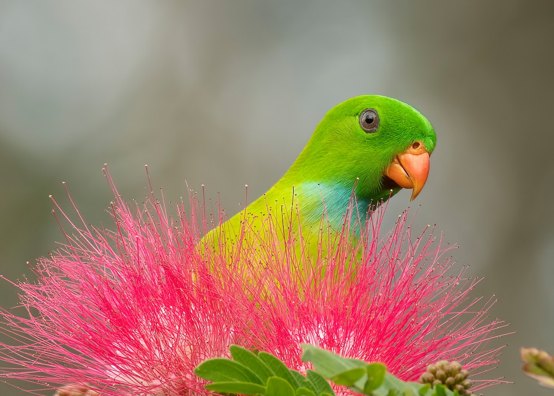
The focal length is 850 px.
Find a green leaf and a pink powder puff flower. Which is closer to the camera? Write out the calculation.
Green leaf: pixel (226, 371), depth ≈ 15.6 cm
Pink powder puff flower: pixel (374, 301), depth ≈ 18.0 cm
Compare the depths: 15.6 < 18.0
Closer: green leaf
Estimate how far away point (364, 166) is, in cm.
23.7
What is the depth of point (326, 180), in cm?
24.2
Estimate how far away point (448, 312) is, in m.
0.184
